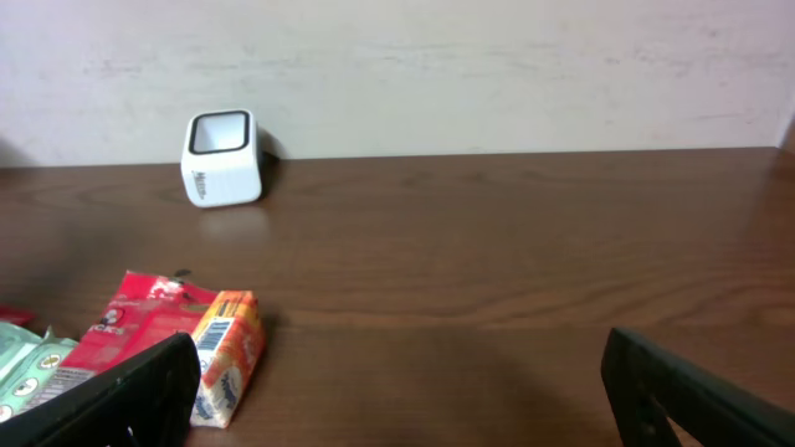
please estimate depth for the red snack packet at (155,309)
Answer in cm. 29.7 cm
how far is the pale green packet at (26,378) off the gripper line vertically in the hand cam
Answer in cm. Down 13.0 cm
How much more must the gripper move forward for its fingers to be level with the pale green packet at (26,378) (cm)? 12.1 cm
Right or left: which way to slide the gripper toward the red snack packet at (155,309)? Left
Is the pale green packet at (26,378) located on the left relative to the gripper in this image? Yes
